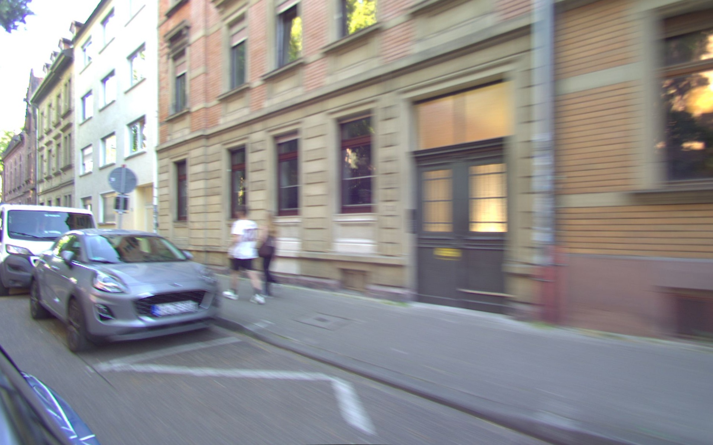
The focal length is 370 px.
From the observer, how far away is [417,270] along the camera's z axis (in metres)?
6.70

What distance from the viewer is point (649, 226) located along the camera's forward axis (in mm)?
4428

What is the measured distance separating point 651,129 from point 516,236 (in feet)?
6.73

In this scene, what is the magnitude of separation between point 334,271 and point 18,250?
23.8 feet

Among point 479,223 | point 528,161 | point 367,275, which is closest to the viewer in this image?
point 528,161

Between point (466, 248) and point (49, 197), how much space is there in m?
31.3

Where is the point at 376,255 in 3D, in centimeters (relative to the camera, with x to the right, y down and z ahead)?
(48, 63, 697)

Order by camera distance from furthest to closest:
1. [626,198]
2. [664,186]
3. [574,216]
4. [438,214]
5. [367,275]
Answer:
[367,275]
[438,214]
[574,216]
[626,198]
[664,186]

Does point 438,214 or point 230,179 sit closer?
point 438,214

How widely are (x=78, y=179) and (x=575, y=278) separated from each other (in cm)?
2457

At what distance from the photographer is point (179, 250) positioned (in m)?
6.09

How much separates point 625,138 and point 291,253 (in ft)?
21.1

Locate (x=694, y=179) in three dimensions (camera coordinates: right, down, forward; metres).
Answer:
(4.03, -0.47, 4.35)

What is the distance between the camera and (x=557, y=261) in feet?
16.5

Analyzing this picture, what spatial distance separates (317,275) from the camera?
8.07 meters

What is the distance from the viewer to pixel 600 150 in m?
4.77

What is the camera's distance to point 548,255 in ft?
16.3

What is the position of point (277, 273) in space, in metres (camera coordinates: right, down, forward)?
(-1.46, 1.01, 7.34)

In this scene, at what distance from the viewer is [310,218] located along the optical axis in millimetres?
8264

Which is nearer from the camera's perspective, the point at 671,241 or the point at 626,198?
the point at 671,241

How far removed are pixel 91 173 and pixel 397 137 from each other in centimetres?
1901

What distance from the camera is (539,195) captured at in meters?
5.16
